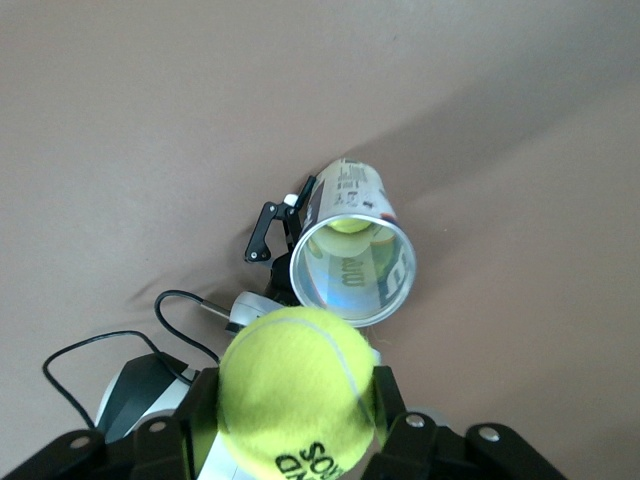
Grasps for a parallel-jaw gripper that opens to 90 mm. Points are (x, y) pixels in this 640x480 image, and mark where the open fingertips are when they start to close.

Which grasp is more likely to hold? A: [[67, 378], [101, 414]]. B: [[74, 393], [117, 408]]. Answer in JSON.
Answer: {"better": "A", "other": "slips"}

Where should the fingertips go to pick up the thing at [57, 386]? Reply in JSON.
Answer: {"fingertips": [[58, 399], [79, 376]]}

